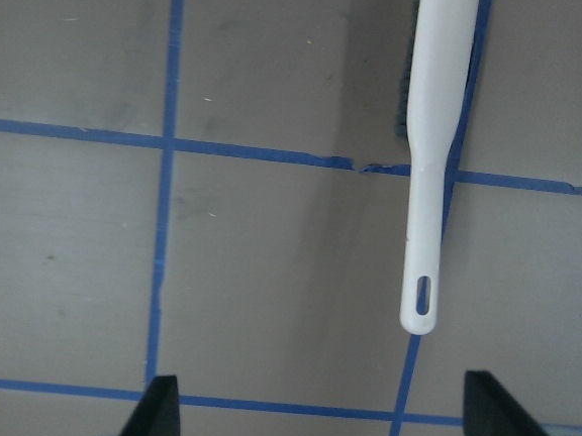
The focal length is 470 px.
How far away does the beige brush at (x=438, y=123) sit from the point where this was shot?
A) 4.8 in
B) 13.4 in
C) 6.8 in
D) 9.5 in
B) 13.4 in

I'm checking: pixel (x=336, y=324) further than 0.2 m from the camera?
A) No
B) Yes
B) Yes

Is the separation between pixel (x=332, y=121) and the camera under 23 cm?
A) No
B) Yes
A) No

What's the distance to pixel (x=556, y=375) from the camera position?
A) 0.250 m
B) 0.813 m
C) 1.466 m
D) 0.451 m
D) 0.451 m

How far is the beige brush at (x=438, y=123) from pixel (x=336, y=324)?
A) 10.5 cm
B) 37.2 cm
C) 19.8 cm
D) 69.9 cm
C) 19.8 cm

